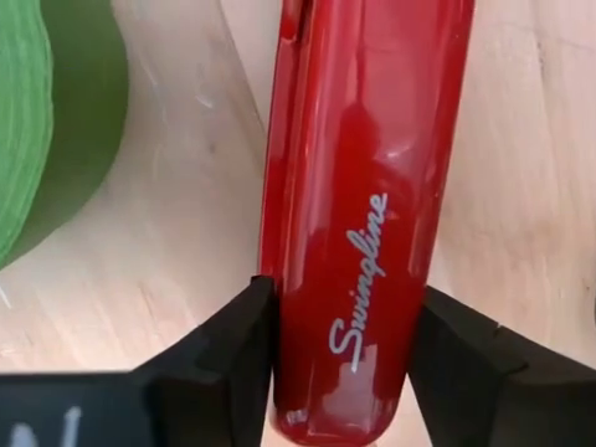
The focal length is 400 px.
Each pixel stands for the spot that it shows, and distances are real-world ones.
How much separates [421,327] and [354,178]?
1.39 inches

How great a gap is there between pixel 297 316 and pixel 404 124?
0.046 metres

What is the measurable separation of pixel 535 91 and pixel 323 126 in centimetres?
10.0

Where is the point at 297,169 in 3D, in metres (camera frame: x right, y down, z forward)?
(0.000, -0.011, 0.085)

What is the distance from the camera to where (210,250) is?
0.140 metres

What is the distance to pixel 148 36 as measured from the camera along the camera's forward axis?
122 millimetres

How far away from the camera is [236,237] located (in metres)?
0.140

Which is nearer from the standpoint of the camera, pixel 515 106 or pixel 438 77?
pixel 438 77

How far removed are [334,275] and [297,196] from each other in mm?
18

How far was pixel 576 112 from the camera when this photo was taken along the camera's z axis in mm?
141

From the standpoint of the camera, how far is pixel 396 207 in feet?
0.273

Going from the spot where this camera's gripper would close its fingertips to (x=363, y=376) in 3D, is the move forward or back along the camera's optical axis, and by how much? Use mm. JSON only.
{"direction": "back", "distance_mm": 19}

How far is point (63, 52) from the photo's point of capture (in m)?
0.082

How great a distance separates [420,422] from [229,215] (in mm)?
118

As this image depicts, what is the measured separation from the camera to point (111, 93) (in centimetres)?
11.0

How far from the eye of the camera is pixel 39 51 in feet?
0.251

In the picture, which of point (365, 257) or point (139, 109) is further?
point (139, 109)

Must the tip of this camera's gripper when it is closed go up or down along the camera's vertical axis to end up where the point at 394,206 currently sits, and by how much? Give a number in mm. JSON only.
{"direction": "up", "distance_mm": 24}

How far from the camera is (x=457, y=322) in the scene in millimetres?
77

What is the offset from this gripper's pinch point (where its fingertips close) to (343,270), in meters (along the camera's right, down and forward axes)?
(-0.002, -0.010, -0.024)

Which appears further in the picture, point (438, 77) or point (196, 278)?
point (196, 278)

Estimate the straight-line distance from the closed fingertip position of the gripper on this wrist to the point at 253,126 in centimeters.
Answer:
6.2

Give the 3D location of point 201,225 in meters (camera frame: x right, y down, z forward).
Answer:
(-0.033, 0.001, 0.138)

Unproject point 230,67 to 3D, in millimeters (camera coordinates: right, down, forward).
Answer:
(-21, -49, 127)

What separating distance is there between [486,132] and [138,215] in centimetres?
12.3
